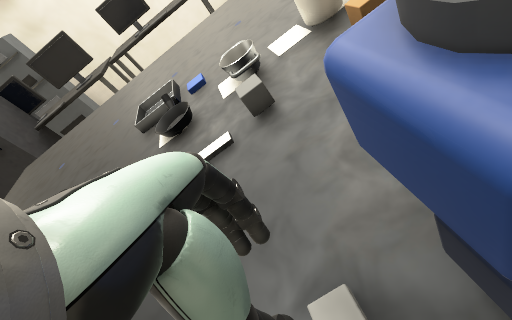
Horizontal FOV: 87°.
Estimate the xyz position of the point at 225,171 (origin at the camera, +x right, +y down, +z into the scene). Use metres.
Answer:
(-0.052, 0.020, 0.457)

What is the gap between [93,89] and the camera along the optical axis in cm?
460.9

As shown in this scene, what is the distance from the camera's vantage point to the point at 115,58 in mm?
2695

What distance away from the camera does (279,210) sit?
13.45 inches

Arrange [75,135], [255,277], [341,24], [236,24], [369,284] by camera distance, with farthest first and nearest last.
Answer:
1. [75,135]
2. [236,24]
3. [341,24]
4. [255,277]
5. [369,284]

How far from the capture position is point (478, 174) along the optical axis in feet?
0.255

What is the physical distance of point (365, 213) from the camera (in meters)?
0.277

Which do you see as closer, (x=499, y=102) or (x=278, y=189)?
(x=499, y=102)

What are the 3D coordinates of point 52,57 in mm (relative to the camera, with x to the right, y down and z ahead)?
(-1884, -949, 2490)

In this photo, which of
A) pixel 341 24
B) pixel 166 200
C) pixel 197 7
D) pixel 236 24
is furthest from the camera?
pixel 197 7

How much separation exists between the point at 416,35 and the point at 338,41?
0.140 ft

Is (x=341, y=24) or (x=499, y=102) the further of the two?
(x=341, y=24)

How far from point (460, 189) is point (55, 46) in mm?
3200

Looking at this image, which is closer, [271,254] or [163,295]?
[163,295]

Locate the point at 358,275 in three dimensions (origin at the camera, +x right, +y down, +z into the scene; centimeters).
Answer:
(9.3, 10.5, 24.5)

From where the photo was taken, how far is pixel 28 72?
3574mm

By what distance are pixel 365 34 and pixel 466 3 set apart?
0.054 meters

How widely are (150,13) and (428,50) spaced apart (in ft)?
16.396

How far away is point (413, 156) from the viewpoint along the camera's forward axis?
0.367ft

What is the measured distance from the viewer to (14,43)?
3431 millimetres

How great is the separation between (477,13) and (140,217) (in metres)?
0.113

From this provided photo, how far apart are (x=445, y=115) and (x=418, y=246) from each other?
192 millimetres

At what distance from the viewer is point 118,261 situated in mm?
62
